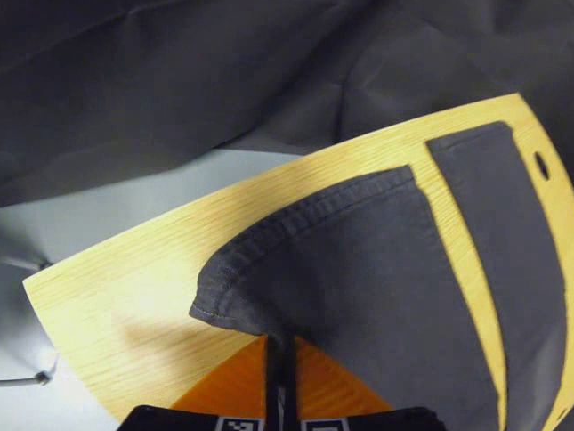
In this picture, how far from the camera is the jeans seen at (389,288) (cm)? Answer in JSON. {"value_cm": 19.0}
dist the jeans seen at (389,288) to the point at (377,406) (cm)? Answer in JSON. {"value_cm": 12.6}
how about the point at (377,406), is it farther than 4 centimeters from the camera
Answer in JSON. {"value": true}
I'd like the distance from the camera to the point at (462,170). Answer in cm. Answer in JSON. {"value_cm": 23.8}
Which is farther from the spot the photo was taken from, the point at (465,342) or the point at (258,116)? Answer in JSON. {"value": "point at (258,116)"}
